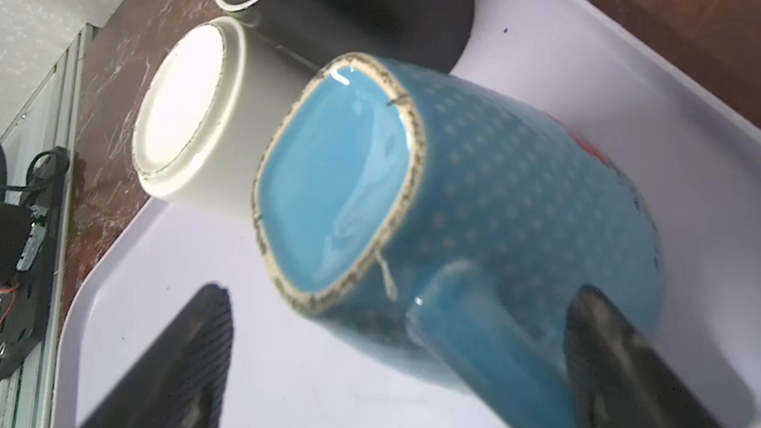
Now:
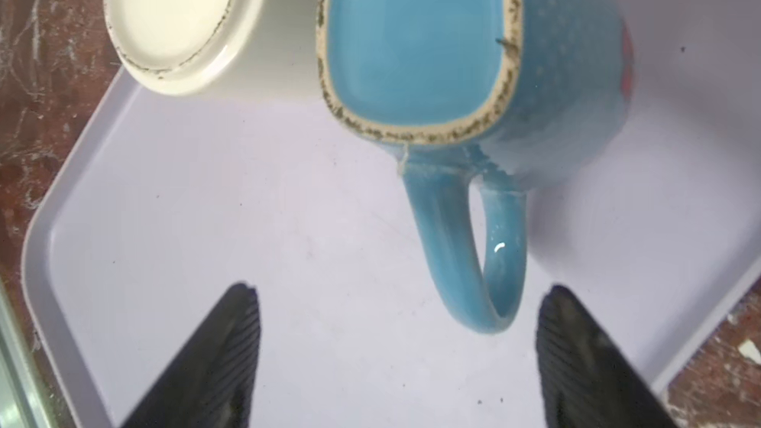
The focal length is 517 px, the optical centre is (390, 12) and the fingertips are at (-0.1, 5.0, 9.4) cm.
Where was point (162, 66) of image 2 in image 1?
[148, 169]
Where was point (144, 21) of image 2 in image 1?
[152, 131]
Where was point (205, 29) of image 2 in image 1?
[177, 147]
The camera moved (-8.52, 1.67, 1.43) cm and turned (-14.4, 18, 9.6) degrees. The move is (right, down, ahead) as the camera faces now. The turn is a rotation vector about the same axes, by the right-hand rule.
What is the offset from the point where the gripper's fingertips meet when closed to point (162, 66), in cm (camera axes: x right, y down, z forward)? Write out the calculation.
In image 1: (148, 169)
Lens distortion: small
Corrected for the turn = (148, 169) rotated by (14.4, -18, -9.6) degrees = (-42, 111)
Disparity in x = -42 - 162 = -204 px
Pixels from centre = -42 - 390 = -432 px
Depth = (focal length * move right - pixels from centre * move ahead) / disparity = (517 * (-8.52) - (-432) * 1.43) / (-204) = (-4404.84 - (-617.76)) / (-204) = -3787.08 / (-204) = 18.6 cm
Right of the camera = (x - centre x) * depth / focal length = (162 - 390) * 18.6 / 517 = -8.2 cm
Down from the camera = (y - centre y) * depth / focal length = (66 - 12) * 18.6 / 517 = 1.9 cm
Offset = (right, down, depth) - fingertips = (-8.2, 1.9, 18.6) - (-0.1, 5.0, 9.4) = (-8.1, -3.1, 9.2) cm
If I closed now, would that point be between the fingertips? no
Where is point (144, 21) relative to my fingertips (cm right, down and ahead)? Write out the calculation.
In image 1: (152, 131)
Lens distortion: small
Corrected for the turn = (152, 131) rotated by (14.4, -18, -9.6) degrees = (-52, 70)
Disparity in x = -52 - 144 = -196 px
Pixels from centre = -52 - 390 = -442 px
Depth = (focal length * move right - pixels from centre * move ahead) / disparity = (517 * (-8.52) - (-442) * 1.43) / (-196) = (-4404.84 - (-632.06)) / (-196) = -3772.78 / (-196) = 19.2 cm
Right of the camera = (x - centre x) * depth / focal length = (144 - 390) * 19.2 / 517 = -9.1 cm
Down from the camera = (y - centre y) * depth / focal length = (21 - 12) * 19.2 / 517 = 0.3 cm
Offset = (right, down, depth) - fingertips = (-9.1, 0.3, 19.2) - (-0.1, 5.0, 9.4) = (-9.0, -4.7, 9.8) cm
If I closed now, would that point be between the fingertips? no
